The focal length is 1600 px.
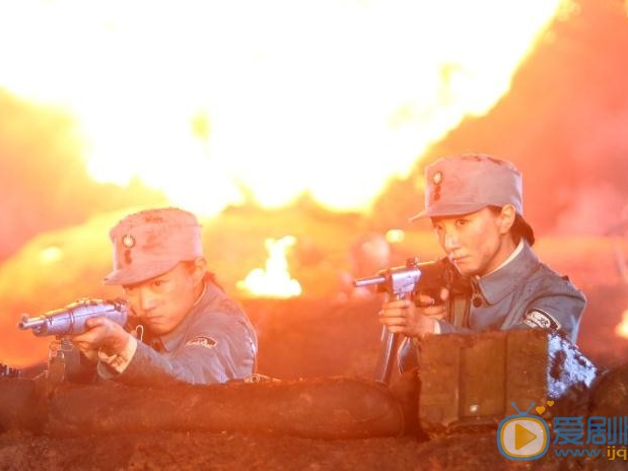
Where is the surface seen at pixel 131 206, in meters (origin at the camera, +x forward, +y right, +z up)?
(37.68, -4.31, 0.68)

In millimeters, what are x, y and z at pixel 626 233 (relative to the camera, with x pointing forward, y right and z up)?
(37769, 7381, 36)

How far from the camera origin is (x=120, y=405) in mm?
8857

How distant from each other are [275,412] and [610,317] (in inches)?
939

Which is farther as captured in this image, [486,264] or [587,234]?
[587,234]

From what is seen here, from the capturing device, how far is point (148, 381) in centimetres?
945

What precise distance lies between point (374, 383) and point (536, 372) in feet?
3.63

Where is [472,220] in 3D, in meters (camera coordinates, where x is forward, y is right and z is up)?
(10.35, 1.02, 0.10)

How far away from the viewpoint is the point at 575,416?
756 cm

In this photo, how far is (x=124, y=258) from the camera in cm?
1165

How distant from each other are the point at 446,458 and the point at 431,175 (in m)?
3.74

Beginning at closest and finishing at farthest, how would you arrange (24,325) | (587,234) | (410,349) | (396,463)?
(396,463) → (24,325) → (410,349) → (587,234)

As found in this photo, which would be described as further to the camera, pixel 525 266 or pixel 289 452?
pixel 525 266

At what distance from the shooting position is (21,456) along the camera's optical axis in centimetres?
896

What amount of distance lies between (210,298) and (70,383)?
2.42 m

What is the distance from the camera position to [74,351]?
1078 cm

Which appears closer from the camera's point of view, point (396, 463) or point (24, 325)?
point (396, 463)

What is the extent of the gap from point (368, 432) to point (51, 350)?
115 inches

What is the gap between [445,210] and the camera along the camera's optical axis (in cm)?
1026

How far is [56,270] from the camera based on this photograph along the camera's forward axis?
35.3 meters

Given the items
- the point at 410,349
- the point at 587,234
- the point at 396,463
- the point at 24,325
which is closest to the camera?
the point at 396,463

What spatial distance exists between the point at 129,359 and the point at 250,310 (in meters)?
20.6

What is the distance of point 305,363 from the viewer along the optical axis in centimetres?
2837
